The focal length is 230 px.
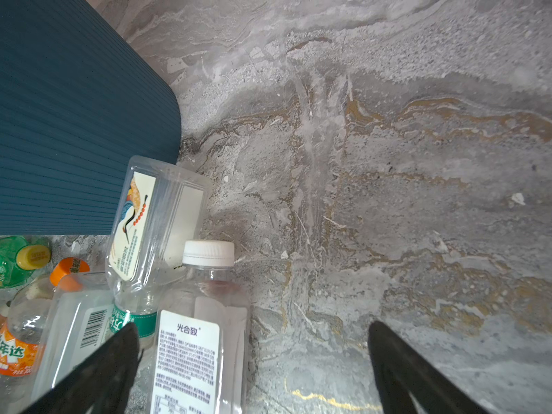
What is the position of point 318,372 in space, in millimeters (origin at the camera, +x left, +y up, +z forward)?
(-29, -107, 166)

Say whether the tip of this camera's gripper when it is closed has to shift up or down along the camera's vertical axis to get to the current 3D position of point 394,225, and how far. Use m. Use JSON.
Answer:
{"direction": "up", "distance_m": 0.038}

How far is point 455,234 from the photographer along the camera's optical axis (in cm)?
15.4

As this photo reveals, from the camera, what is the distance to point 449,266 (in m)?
0.152

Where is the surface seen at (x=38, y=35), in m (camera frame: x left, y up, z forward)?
(0.139, 0.094, 0.120)

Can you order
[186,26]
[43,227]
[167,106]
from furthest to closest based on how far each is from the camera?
[186,26], [167,106], [43,227]

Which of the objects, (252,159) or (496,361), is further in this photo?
(252,159)

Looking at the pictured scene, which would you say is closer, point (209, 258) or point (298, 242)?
point (209, 258)

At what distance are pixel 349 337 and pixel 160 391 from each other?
0.136 m

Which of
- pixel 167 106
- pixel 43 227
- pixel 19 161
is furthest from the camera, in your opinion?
pixel 167 106

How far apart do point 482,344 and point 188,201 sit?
20.4 cm

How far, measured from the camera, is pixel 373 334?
9.8 cm

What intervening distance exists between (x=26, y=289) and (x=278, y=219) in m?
0.311

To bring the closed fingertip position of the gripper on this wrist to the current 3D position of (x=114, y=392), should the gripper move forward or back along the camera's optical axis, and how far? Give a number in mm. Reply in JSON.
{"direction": "back", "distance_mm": 20}

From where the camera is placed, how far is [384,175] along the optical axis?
6.77 inches

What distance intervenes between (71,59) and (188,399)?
8.90 inches

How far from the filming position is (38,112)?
125 mm

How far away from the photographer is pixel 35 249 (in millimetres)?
278

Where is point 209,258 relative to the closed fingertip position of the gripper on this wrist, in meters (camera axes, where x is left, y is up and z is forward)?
(0.038, 0.014, 0.069)

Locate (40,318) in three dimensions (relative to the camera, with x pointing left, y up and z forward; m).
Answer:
(0.233, -0.103, 0.207)

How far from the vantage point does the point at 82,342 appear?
17.2cm

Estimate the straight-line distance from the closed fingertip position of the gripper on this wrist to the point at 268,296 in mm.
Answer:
93

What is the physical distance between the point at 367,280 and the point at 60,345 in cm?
23.8

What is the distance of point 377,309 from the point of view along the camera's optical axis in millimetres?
160

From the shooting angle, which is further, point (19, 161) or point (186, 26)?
point (186, 26)

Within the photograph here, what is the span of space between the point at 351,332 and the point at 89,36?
10.64 inches

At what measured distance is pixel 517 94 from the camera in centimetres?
15.6
